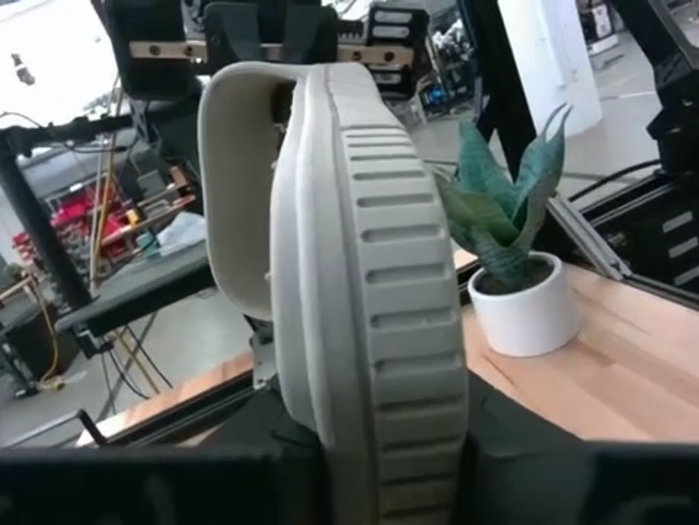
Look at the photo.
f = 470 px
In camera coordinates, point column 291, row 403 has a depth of 64 mm.
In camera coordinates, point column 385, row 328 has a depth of 62 mm.
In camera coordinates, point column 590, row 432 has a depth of 380 mm.
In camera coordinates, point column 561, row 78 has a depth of 3516 mm.
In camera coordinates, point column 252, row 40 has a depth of 251 mm.
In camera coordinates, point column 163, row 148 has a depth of 572 mm.
